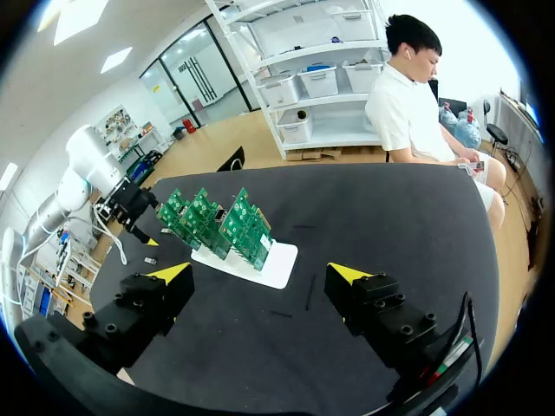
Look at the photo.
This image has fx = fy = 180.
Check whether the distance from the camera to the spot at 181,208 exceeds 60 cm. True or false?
false

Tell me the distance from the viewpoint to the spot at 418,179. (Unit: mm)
Around 283 mm.

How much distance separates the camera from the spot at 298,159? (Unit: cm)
About 170 cm from the camera.

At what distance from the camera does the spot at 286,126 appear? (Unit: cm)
It's roughly 151 cm from the lens.

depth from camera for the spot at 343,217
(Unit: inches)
Approximately 12 in.

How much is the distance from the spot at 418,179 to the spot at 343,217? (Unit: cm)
The distance is about 20 cm.

